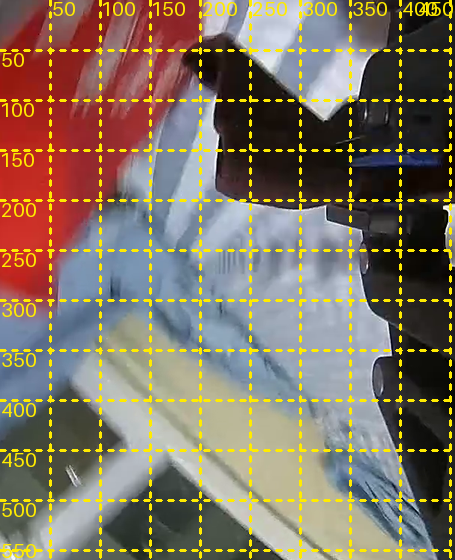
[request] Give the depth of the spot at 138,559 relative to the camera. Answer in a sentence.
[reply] The spot at 138,559 has a depth from the camera of 1.41 meters.
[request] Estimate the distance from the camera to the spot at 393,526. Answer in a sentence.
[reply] The spot at 393,526 is at a depth of 1.30 meters.
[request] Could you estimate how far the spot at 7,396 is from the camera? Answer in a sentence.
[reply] The spot at 7,396 lies at roughly 1.07 meters from the camera.
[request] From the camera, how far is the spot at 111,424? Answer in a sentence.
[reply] The range from the camera to the spot at 111,424 is 1.40 meters.
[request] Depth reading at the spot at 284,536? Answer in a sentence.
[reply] Measured from the camera, the spot at 284,536 is 1.35 meters away.
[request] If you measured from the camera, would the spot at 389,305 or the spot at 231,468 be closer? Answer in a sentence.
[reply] Between the spot at 389,305 and the spot at 231,468, the one more in the foreground is the spot at 389,305.
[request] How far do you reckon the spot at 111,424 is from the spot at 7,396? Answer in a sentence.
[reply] The distance of the spot at 111,424 from the spot at 7,396 is about 0.39 meters.
